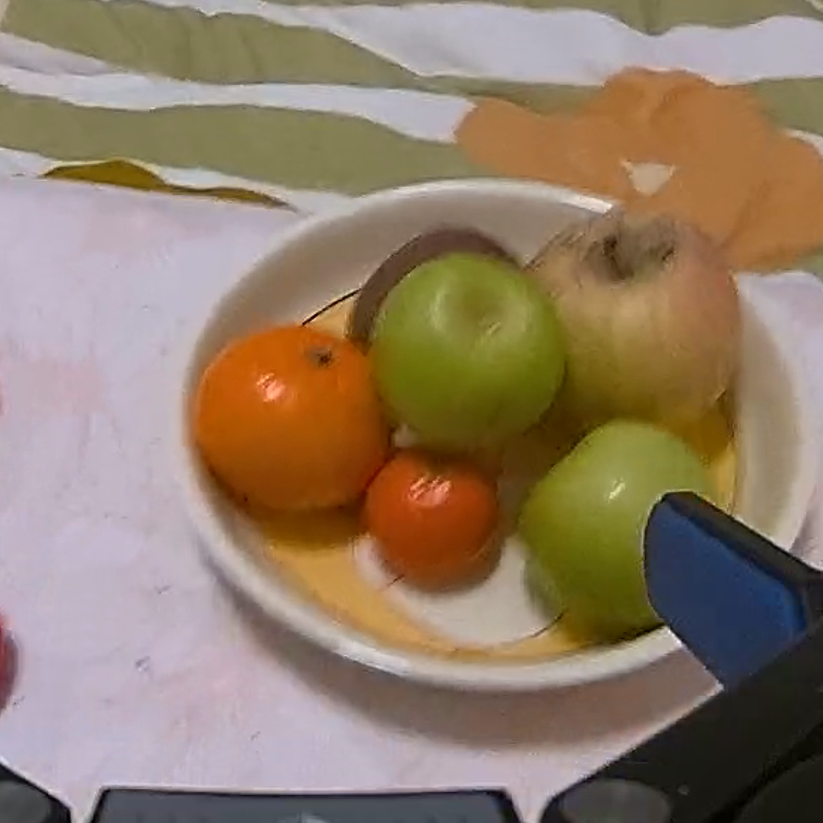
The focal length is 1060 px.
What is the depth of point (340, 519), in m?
0.314
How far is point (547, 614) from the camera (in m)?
0.284
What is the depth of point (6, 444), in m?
0.352
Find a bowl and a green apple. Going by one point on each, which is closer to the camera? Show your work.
Bowl: at (313, 260), depth ≈ 37.8 cm
Green apple: at (470, 357), depth ≈ 27.4 cm
Depths: 27.4 < 37.8
Closer to the camera: green apple
